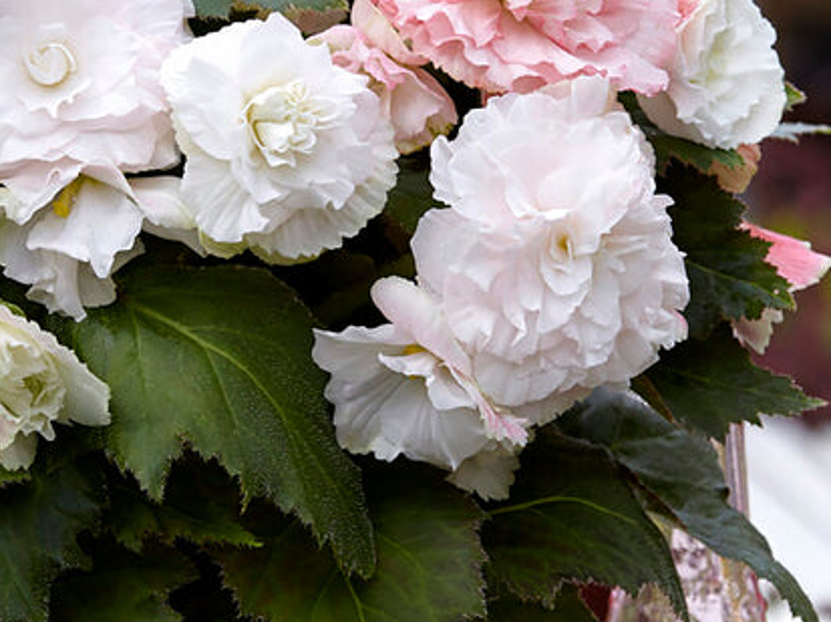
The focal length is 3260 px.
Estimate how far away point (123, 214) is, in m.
1.00
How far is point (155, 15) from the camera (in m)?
1.02
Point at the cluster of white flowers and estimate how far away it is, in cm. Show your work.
Pixel: (514, 286)
Opposite edges: (389, 455), (630, 121)
Apparent span = sqrt((630 - 389)^2 + (455 - 121)^2) = 412 px
Actual span ≈ 12.6 cm
Depth = focal length * actual span / apparent span = 3260 * 12.6 / 412 = 99.7 cm
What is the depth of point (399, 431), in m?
1.01
